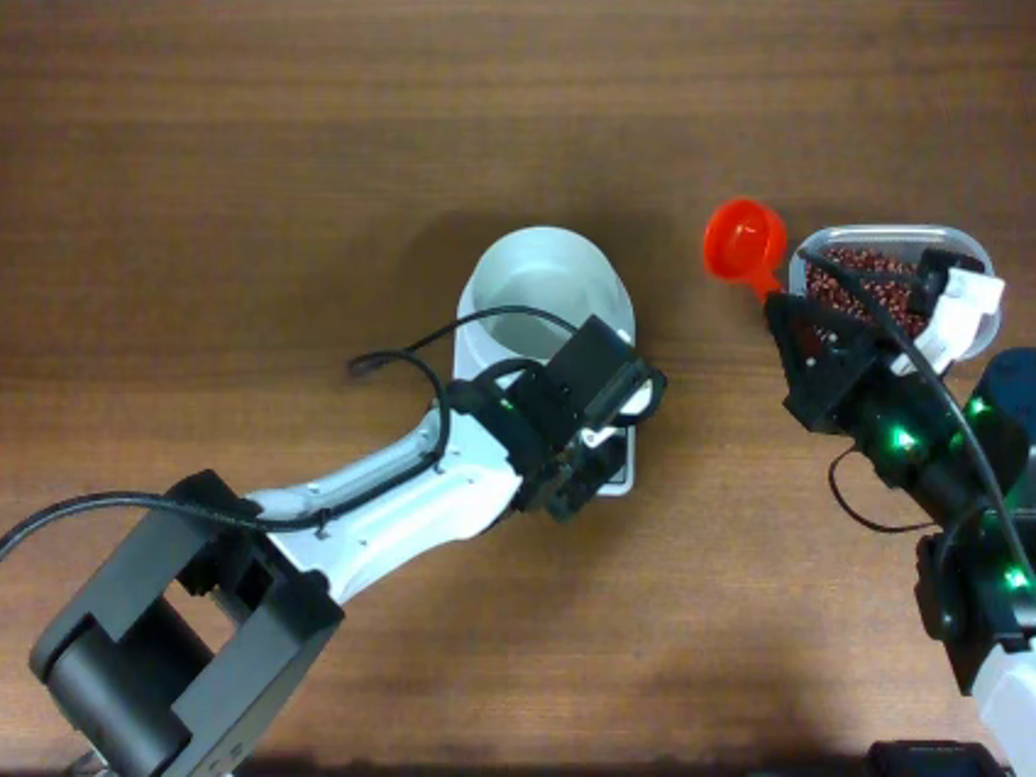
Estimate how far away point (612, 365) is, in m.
0.685
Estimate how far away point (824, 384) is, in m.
0.697
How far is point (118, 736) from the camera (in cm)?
46.4
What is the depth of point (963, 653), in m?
0.586
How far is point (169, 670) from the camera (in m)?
0.474
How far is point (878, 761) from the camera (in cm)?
71.4
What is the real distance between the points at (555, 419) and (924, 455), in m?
0.215
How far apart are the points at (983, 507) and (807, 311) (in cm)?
18.4
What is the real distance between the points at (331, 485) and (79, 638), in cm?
12.8
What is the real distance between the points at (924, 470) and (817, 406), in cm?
6.9
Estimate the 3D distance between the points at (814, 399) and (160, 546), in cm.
39.7
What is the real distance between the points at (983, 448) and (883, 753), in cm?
23.6
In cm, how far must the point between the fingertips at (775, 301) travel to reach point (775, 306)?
0.6
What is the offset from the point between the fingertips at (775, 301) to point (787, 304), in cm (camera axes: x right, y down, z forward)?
0.5, 0.2, -1.2
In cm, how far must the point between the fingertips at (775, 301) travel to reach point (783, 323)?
2.0
